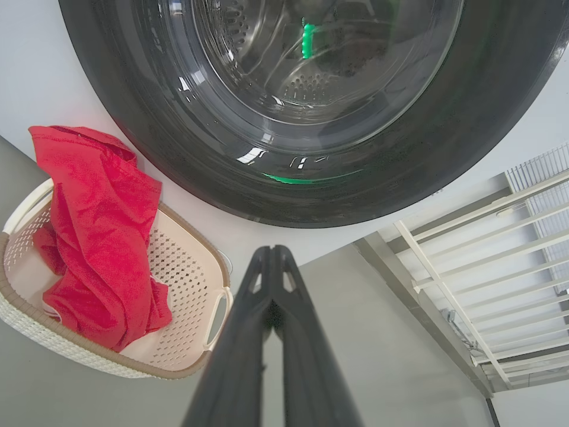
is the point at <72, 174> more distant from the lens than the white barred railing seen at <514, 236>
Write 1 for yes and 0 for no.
0

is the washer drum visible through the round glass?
Yes, you can see the perforated metal drum through the glass.

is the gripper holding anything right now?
No, there's nothing between its fingers.

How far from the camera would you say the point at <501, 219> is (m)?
Estimated at 1.33 m.

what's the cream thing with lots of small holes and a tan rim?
a laundry basket

